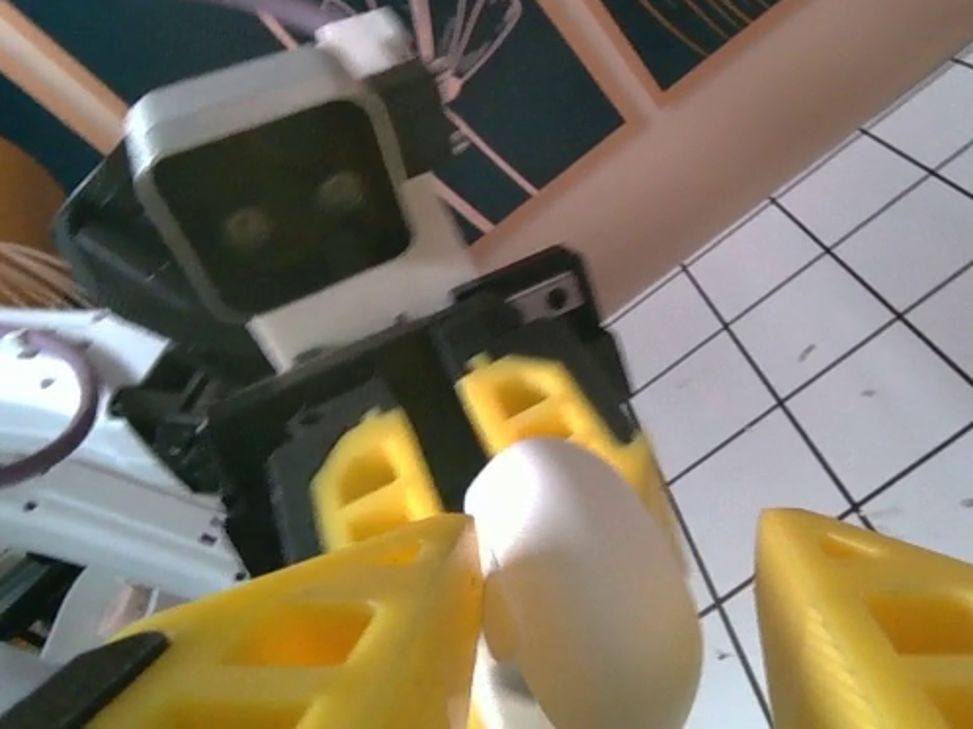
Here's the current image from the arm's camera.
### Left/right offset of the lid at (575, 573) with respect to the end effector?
Left 5 mm

